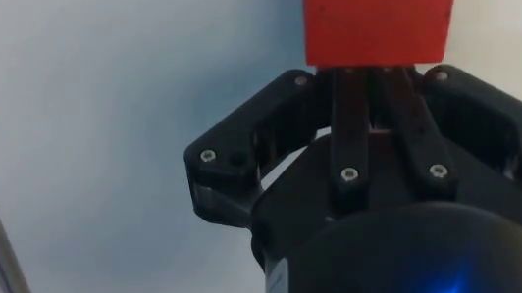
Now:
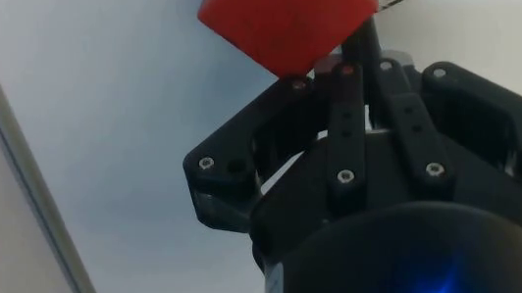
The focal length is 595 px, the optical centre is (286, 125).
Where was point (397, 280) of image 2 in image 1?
on the gripper
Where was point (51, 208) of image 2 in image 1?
out of view
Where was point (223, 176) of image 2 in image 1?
moved
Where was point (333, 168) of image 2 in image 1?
moved
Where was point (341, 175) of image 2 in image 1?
moved
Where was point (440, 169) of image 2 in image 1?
moved
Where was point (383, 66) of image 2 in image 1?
moved
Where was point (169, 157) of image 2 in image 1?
[95, 20]
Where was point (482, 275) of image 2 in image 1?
on the gripper
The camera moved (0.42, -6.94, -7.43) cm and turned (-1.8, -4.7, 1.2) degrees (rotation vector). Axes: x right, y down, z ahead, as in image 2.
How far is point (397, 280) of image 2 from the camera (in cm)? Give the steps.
Same point in image 1: it moves with the camera, so can't triangulate
Depth by eye: about 10.8 cm
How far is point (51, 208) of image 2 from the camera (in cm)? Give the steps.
Same point in image 1: out of view, so can't triangulate
Depth by eye: about 37.1 cm
